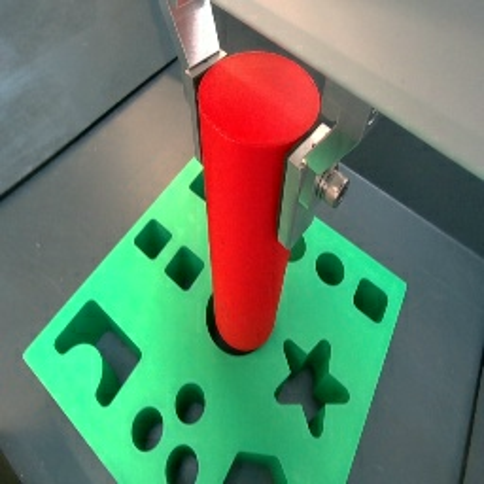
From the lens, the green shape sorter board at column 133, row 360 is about 26.7 cm away.
